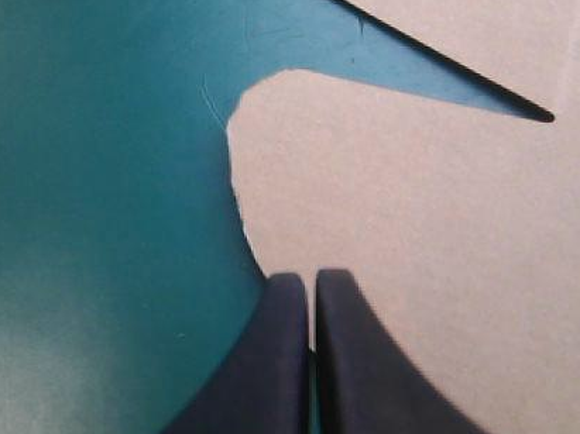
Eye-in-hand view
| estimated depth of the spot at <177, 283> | 205 mm |
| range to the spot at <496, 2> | 213 mm |
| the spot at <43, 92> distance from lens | 213 mm |
